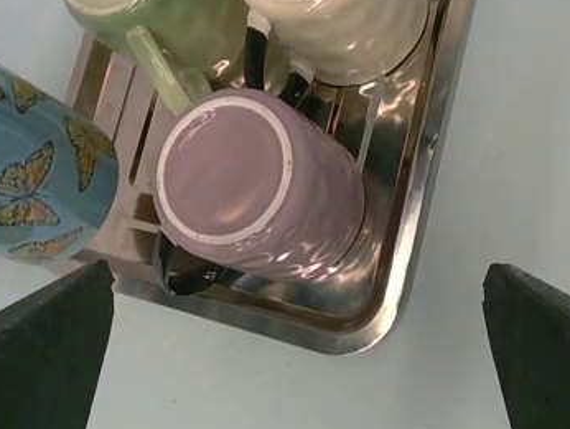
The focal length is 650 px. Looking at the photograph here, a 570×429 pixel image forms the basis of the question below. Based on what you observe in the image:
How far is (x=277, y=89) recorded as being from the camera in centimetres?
37.1

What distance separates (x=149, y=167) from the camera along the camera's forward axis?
417 millimetres

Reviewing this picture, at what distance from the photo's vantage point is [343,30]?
0.309 m

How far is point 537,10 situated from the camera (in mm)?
337

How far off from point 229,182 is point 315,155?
0.041m

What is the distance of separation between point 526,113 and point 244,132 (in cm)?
14.9

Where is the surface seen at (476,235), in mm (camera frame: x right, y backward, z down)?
(99, -330, 11)

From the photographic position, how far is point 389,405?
332mm

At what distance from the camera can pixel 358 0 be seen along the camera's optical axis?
0.968 feet

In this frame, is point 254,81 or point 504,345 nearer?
point 504,345

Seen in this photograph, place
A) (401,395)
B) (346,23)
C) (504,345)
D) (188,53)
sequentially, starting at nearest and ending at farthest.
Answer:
1. (504,345)
2. (346,23)
3. (401,395)
4. (188,53)

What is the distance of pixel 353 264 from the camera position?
35.1cm

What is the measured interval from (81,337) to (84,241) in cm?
22.6

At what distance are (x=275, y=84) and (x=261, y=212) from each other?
0.373 ft

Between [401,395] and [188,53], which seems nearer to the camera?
[401,395]

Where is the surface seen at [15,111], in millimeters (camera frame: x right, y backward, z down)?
(-117, -281, -45)

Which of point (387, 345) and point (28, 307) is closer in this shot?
point (28, 307)

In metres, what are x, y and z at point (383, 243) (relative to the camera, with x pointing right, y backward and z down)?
(0.053, -0.346, 0.015)

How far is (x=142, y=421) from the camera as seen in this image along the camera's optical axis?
0.387m

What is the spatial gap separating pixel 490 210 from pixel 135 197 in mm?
220

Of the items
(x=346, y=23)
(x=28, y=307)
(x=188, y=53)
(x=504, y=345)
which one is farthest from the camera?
(x=188, y=53)

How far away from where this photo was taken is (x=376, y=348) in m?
0.339

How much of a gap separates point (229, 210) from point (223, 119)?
4.4 cm
